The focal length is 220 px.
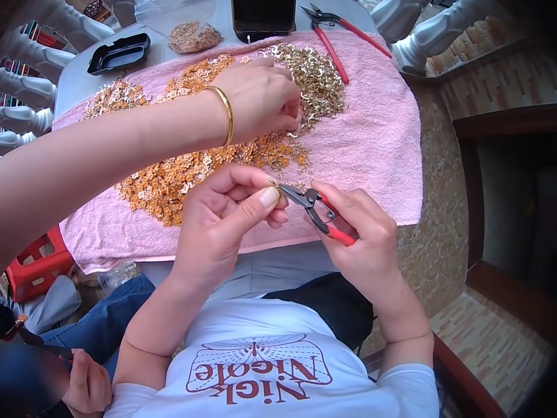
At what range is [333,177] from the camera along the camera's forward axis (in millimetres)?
251

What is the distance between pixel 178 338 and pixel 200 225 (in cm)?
17.8

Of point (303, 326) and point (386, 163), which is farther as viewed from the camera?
point (303, 326)

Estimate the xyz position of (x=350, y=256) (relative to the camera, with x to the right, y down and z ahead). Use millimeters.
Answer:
(71, 46, 198)

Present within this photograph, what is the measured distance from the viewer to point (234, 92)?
0.493 feet

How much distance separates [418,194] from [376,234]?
0.138 m

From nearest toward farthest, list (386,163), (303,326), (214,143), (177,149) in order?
(177,149), (214,143), (386,163), (303,326)

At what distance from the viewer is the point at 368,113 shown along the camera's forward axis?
0.240 metres

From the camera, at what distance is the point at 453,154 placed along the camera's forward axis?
30.99 inches

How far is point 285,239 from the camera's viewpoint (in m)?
0.258

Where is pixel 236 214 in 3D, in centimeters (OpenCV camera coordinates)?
(-3.2, 0.4, 16.0)

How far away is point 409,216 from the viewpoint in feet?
0.850

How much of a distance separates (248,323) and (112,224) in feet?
0.790

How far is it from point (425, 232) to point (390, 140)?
0.861m

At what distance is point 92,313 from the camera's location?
36.4 centimetres

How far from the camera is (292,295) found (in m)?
0.330

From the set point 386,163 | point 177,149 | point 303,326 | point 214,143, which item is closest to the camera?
point 177,149

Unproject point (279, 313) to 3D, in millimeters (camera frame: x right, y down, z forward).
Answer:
(4, 150, 281)

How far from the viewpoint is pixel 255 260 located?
391 millimetres

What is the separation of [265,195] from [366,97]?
0.200 metres

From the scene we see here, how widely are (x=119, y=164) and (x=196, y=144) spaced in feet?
0.181

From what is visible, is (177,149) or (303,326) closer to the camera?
(177,149)
